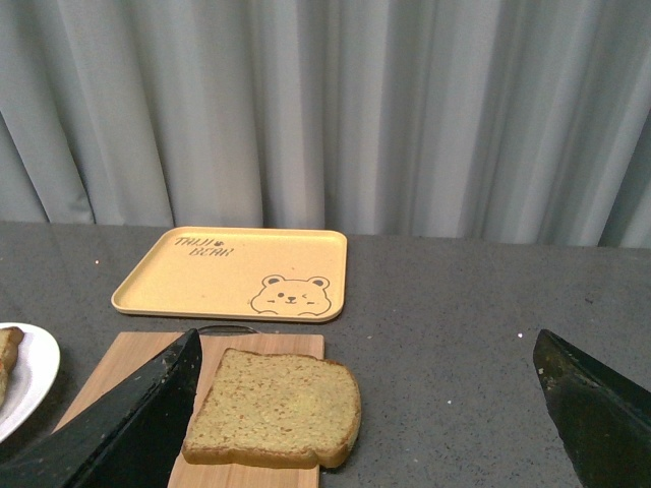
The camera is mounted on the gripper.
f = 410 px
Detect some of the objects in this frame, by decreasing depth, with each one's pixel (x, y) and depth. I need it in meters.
gray curtain: [523, 121], 0.627 m
yellow tray: [220, 272], 0.609 m
wooden cutting board: [129, 351], 0.449 m
bread slice: [10, 338], 0.426 m
white plate: [35, 371], 0.409 m
bread slice: [289, 411], 0.360 m

